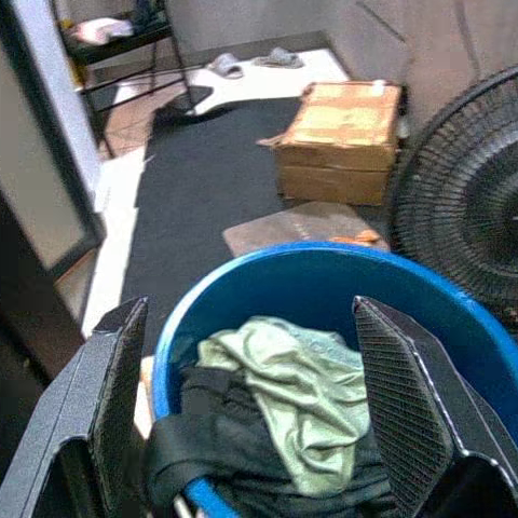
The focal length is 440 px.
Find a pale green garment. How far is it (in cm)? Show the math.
Pixel: (302, 375)
Edges: (248, 321), (354, 453)
Size in the image = √((354 - 248)² + (453 - 321)²) = 169 px
True size ≈ 15.7 cm
Distance from the camera = focal length · true size / size in the image = 440 · 15.7 / 169 = 40.9 cm
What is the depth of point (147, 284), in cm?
114.4
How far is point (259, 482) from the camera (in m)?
0.371
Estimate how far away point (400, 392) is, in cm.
8.6
